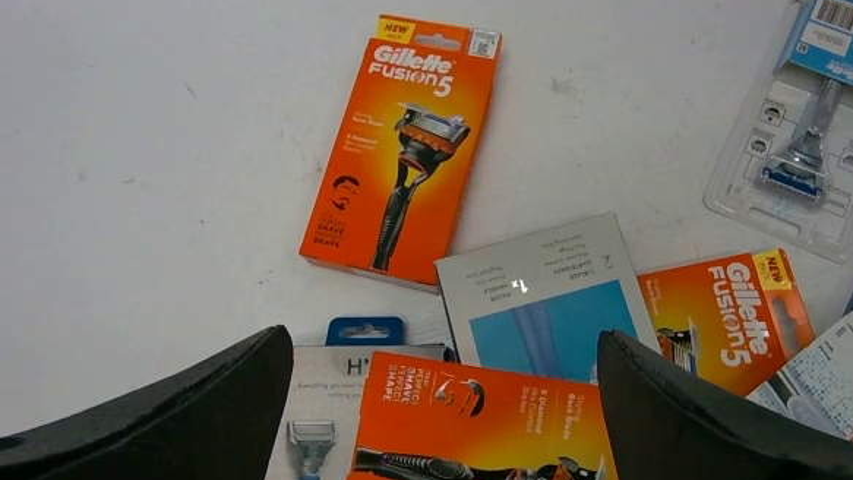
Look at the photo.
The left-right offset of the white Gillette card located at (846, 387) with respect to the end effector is 8.6 in right.
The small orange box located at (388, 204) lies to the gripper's left.
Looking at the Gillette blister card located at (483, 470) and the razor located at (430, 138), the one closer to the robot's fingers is the Gillette blister card.
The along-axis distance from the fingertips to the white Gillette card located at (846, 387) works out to 2.9 in.
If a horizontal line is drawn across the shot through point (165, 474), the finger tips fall above it.
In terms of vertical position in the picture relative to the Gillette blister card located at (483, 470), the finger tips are further up.
